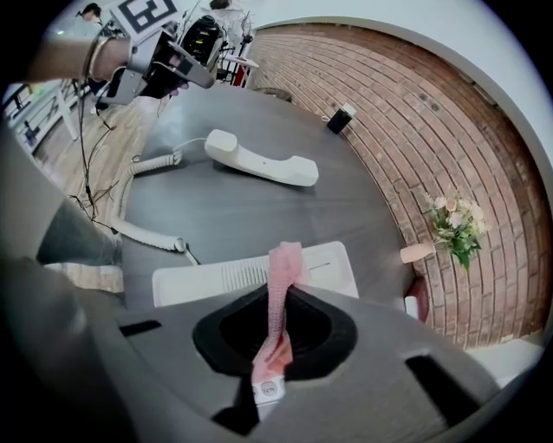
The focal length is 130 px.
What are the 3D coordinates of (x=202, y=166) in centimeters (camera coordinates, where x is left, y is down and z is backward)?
(12.0, -8.8, -18.5)

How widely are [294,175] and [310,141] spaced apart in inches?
10.13

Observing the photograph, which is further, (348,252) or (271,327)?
(348,252)

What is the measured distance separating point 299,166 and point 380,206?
1.432 ft

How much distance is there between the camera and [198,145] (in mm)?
196

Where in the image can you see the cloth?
(283, 278)

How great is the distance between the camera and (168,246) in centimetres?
11.6

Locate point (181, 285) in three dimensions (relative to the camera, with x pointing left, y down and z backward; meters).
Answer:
(0.087, 0.059, -0.098)

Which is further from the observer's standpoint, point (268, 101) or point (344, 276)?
point (268, 101)

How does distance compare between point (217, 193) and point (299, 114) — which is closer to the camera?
point (217, 193)

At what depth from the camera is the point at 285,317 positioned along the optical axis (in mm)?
90

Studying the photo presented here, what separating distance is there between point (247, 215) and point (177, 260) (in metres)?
0.108

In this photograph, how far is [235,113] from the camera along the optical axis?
0.285 meters

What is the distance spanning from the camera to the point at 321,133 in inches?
18.27

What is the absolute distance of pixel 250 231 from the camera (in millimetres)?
180

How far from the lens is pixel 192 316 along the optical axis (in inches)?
2.05

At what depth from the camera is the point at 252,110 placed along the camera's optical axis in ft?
1.070

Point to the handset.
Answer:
(259, 159)

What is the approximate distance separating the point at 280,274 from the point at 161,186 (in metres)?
0.193
